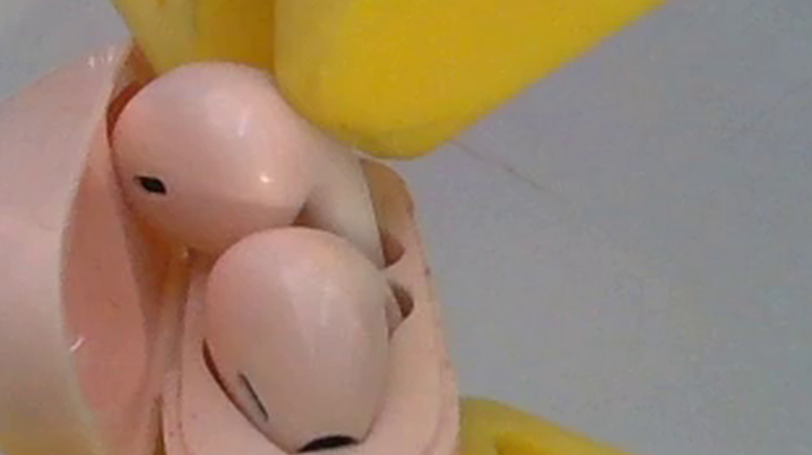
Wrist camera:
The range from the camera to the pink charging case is 6 cm.
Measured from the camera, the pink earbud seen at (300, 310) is 6 cm away.
